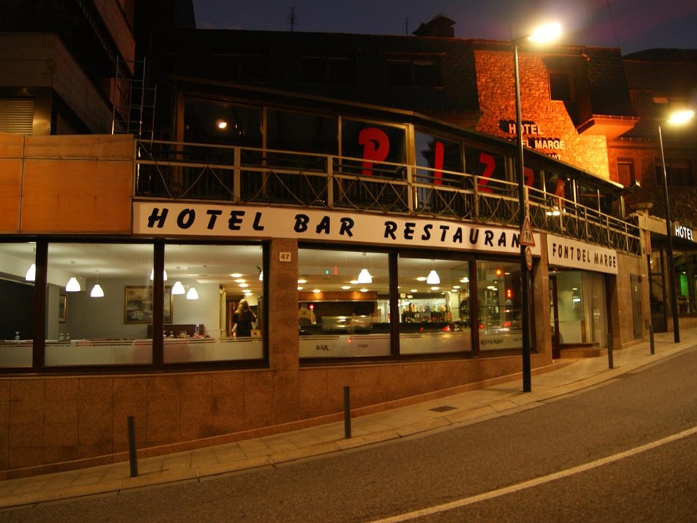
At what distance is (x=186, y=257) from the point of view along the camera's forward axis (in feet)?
40.1

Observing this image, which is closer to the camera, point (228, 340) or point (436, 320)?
point (228, 340)

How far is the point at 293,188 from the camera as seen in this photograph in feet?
44.3

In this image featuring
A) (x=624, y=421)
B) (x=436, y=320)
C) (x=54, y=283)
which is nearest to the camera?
(x=624, y=421)

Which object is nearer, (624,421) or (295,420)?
(624,421)

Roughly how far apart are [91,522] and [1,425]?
15.1 feet

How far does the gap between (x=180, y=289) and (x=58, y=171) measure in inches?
121

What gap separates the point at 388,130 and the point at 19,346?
9250 millimetres

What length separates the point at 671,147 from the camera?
30.5m

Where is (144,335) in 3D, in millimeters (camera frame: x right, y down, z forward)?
(-3871, 1401, 11693)

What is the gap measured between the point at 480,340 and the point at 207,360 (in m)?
6.60

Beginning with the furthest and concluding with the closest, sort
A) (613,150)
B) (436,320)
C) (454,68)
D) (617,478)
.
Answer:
(613,150) → (454,68) → (436,320) → (617,478)

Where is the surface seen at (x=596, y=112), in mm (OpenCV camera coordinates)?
(10504, -6298, 25580)

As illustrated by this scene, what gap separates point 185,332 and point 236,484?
4491mm

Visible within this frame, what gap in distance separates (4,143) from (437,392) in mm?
9740

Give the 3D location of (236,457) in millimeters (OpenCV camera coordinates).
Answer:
(-1810, 3155, 9880)

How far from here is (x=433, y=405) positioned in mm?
12510

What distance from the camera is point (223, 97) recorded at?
13331mm

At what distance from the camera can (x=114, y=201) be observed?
36.9 feet

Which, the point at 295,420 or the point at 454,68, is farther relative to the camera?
the point at 454,68

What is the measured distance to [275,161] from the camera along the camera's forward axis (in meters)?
14.1

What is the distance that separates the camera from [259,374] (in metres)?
11.6

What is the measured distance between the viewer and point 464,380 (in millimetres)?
13842
